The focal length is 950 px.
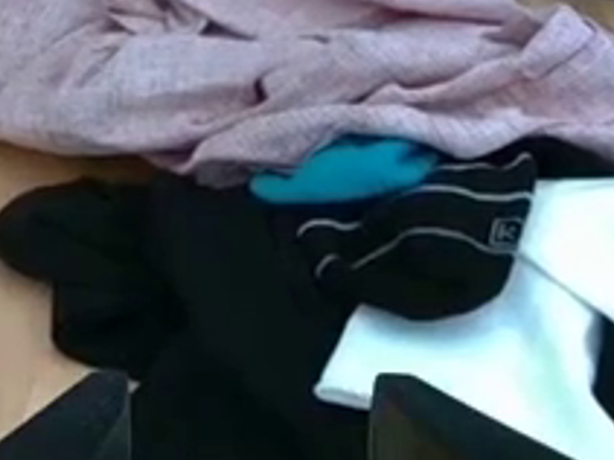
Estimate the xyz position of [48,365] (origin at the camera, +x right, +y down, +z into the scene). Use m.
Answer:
(-0.093, 0.049, 0.329)

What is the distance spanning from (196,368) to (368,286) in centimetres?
6.2

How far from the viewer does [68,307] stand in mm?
339

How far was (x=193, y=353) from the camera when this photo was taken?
1.029ft

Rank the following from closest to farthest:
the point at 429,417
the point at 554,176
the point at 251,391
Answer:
the point at 429,417
the point at 251,391
the point at 554,176

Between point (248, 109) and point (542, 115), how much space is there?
0.365ft

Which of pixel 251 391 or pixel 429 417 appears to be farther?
pixel 251 391

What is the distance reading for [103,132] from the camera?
379 mm

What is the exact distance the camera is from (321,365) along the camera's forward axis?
0.296 meters

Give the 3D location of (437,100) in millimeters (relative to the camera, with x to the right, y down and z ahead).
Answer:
(44, -45, 347)

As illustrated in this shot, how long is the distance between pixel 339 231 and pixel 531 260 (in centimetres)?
6.1

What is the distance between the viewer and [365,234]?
1.040 ft

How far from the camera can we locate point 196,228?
1.145 feet

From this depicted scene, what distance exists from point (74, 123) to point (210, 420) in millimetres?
150

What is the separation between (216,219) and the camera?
0.350 m

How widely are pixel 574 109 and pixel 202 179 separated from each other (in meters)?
0.139

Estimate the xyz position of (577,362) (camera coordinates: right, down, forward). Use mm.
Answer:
(78, 39, 295)

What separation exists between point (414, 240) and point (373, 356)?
3.9 cm

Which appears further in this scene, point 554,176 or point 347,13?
point 347,13

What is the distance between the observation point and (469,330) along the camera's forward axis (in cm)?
29.9

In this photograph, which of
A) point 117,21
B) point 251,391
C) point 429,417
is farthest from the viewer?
point 117,21

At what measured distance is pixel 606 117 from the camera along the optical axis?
1.167 ft
